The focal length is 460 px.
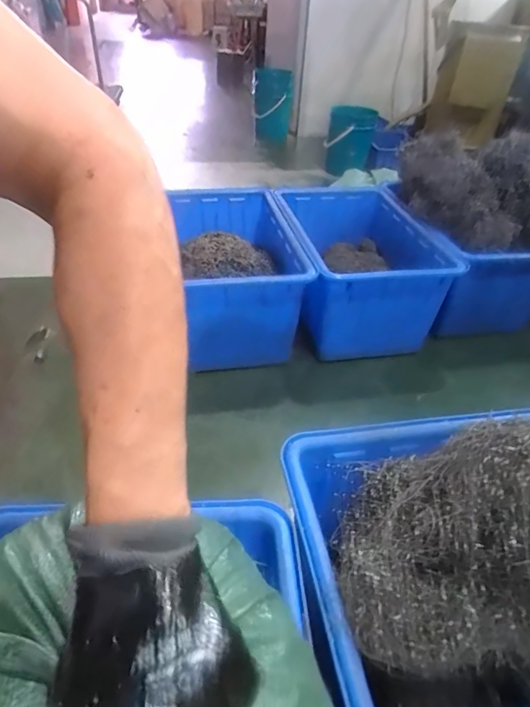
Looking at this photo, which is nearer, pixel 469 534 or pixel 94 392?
pixel 94 392

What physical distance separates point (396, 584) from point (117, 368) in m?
0.505

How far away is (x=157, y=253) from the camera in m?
0.268

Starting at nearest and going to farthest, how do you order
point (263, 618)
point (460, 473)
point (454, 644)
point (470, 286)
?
point (263, 618)
point (454, 644)
point (460, 473)
point (470, 286)

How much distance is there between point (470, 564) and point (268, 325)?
0.840 m

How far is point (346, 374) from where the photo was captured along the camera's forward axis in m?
1.472

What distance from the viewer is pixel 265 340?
1345 millimetres

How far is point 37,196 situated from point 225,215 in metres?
1.519

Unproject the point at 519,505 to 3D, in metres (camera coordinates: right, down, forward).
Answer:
(0.319, 0.190, 0.577)

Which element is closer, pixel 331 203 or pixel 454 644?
pixel 454 644

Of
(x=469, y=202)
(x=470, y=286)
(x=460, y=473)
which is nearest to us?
(x=460, y=473)

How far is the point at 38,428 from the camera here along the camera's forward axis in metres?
1.252

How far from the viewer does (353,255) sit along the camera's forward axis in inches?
67.51

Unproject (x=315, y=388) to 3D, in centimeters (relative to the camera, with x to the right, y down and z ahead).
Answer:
(15.7, 10.9, 143.0)

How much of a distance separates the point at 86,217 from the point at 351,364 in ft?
4.288

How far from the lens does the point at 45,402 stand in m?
1.312

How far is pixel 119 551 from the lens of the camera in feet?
0.785

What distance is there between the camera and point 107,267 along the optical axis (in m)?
0.259

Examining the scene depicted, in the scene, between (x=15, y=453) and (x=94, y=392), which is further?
(x=15, y=453)

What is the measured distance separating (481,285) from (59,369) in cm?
132.3

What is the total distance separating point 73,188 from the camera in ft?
0.809

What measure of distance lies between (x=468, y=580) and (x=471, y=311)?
1.082 meters

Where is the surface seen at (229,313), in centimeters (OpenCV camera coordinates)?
(-10.2, -11.6, 132.9)
